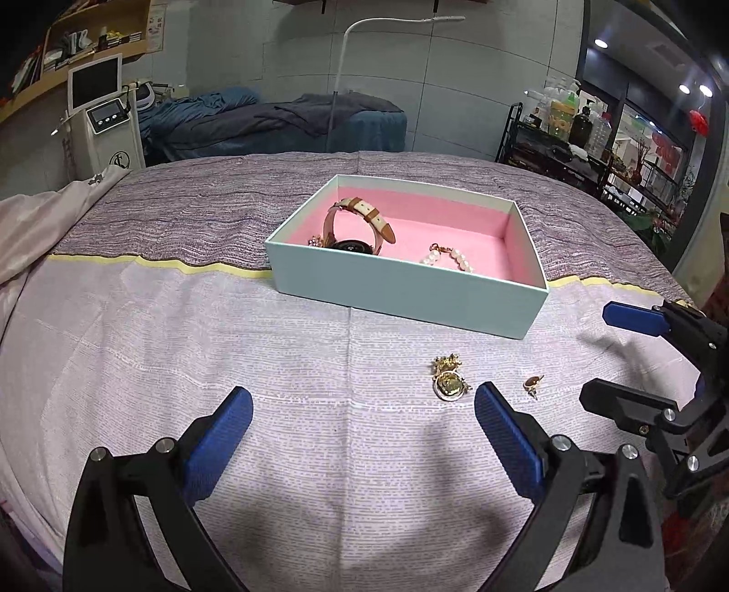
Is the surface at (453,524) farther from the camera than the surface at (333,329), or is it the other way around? the surface at (333,329)
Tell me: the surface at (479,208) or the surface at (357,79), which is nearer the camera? the surface at (479,208)
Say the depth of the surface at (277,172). roughly 0.416 meters
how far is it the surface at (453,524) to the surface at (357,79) roughly 1.788 meters
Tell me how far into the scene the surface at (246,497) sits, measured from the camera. roughly 0.108 meters
